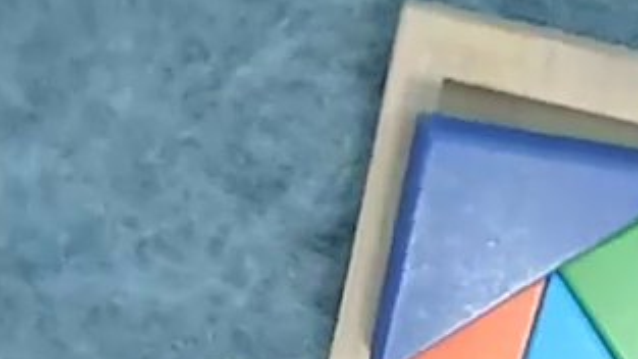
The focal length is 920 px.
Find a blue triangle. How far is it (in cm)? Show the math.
Position in the image: (502, 202)
Opposite edges: (441, 115), (540, 277)
Size in pixels = √((540 − 441)² + (277 − 115)²) = 190 px
Real size ≈ 3.3 cm
Distance = focal length × real size / size in pixels = 920 × 3.3 / 190 = 16.0 cm
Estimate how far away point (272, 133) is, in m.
0.162
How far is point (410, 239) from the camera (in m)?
0.156
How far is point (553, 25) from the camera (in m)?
0.153
